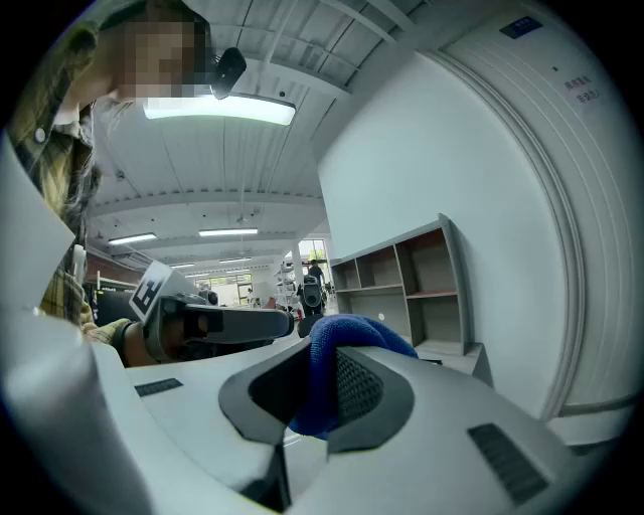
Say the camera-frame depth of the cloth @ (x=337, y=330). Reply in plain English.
From where the picture was taken, the cloth @ (x=337, y=330) is about 0.3ft away.
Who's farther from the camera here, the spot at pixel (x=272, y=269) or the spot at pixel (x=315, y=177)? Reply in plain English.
Comparing the spot at pixel (x=315, y=177) and the spot at pixel (x=272, y=269), the more distant object is the spot at pixel (x=272, y=269).
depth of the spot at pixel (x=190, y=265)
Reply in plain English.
From where the picture was taken, the spot at pixel (x=190, y=265) is about 12.7ft away.
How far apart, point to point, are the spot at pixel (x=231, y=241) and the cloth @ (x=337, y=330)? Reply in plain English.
Measured point to point, the spot at pixel (x=231, y=241) and the cloth @ (x=337, y=330) are 14.1ft apart.
